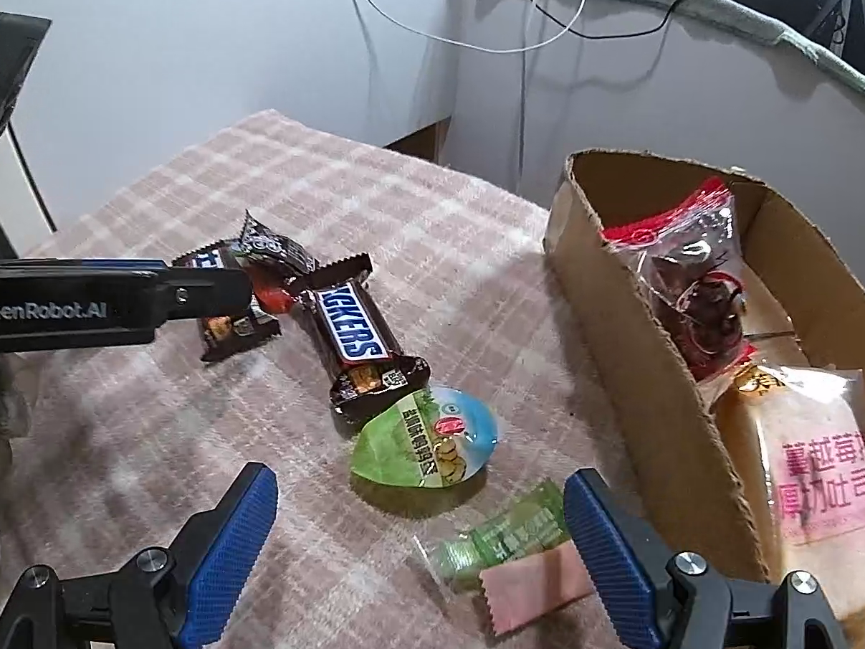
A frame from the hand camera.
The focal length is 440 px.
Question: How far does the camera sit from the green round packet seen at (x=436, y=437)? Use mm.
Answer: Roughly 146 millimetres

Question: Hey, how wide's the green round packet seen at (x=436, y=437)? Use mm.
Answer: Roughly 48 millimetres

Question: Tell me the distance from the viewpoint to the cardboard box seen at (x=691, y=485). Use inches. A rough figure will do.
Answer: Roughly 4 inches

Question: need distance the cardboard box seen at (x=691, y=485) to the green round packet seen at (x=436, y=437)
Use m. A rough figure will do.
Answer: Roughly 0.08 metres

